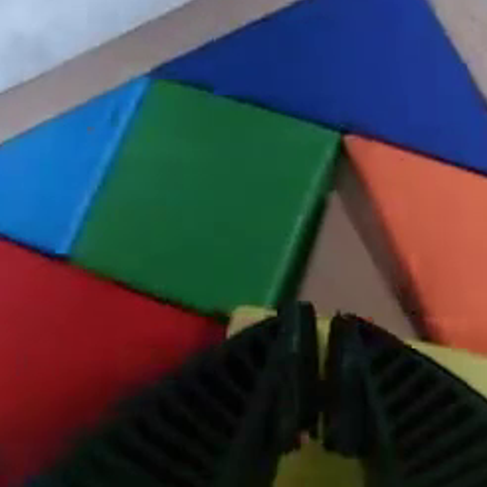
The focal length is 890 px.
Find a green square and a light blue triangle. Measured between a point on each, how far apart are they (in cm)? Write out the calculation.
Green square: pixel (206, 204), depth ≈ 15.2 cm
Light blue triangle: pixel (26, 191), depth ≈ 15.9 cm
Offset across the image ≈ 3.3 cm
Depth offset = 15.9 − 15.2 = 0.7 cm
Distance = √(offset across the image² + depth offset²) = √(3.3² + 0.7²) = 3.4 cm
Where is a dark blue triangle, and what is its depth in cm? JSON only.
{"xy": [355, 60], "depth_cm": 15.9}
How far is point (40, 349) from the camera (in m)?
0.149
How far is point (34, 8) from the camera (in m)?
0.173
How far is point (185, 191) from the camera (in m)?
0.154
